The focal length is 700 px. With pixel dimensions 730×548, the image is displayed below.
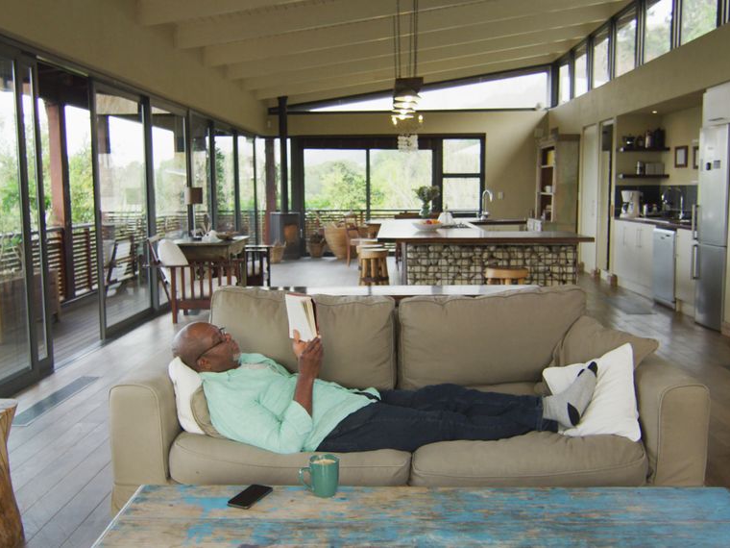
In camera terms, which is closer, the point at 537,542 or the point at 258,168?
the point at 537,542

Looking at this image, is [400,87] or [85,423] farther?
[400,87]

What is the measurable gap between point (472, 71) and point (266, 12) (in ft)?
20.9

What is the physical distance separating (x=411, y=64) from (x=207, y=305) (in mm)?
5847

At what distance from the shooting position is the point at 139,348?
20.3 feet

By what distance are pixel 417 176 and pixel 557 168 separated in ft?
10.2

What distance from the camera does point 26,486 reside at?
3.28 m

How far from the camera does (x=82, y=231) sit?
818 cm

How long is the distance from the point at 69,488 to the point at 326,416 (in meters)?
1.46

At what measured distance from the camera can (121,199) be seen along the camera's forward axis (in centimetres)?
690

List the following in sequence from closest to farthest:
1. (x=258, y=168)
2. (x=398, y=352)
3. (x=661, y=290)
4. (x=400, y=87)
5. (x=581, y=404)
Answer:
(x=581, y=404), (x=398, y=352), (x=400, y=87), (x=661, y=290), (x=258, y=168)

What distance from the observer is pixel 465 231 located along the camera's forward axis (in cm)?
690

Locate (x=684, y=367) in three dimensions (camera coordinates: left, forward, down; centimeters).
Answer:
(-249, 546, 73)

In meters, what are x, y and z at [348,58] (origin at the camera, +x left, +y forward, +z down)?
(0.24, 9.93, -3.07)

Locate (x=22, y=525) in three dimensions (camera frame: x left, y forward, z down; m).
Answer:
(1.42, 2.89, 1.04)

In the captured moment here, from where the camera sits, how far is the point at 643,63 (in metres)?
8.84

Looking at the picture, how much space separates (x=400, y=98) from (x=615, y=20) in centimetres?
511

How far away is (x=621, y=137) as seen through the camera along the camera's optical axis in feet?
31.6

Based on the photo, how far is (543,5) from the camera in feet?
28.1

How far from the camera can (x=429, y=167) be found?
1381 centimetres

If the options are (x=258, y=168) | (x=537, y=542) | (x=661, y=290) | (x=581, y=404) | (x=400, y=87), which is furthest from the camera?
(x=258, y=168)

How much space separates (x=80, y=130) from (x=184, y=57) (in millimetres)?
2272

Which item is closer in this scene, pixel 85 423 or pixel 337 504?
pixel 337 504
